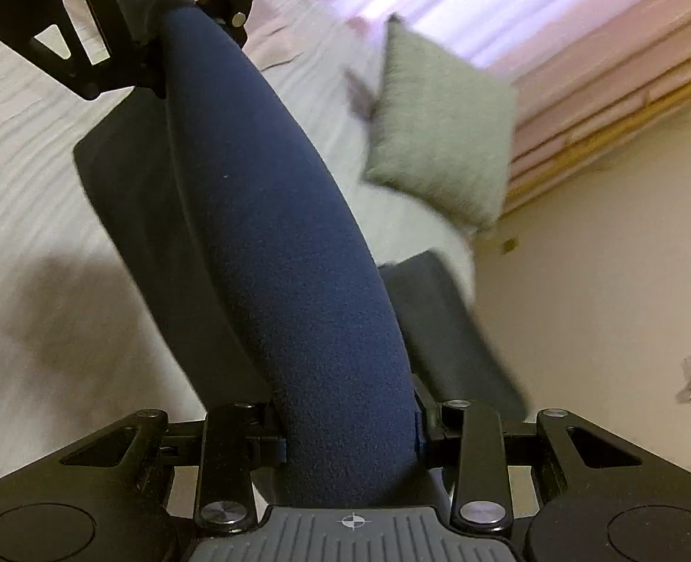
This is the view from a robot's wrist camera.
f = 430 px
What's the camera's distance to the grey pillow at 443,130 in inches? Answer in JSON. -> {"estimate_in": 35.0}
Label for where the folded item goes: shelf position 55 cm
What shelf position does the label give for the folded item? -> 55 cm
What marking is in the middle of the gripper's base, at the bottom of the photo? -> a small white circle with a crosshair
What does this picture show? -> A black gripper holds up dark blue fabric over a pale bed or couch, with a green cushion and a pinkish curtain in the background.
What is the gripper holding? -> dark blue fabric
